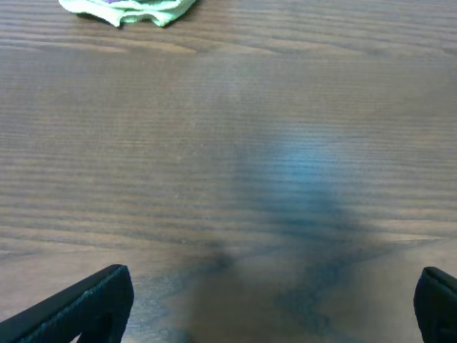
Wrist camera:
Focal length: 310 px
In the left-right direction, the cloth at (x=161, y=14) is displaced from the claw by 10.1 centimetres to the left.
Only counting the approach direction, the cloth is forward of the fingertip plane by 24.6 centimetres.
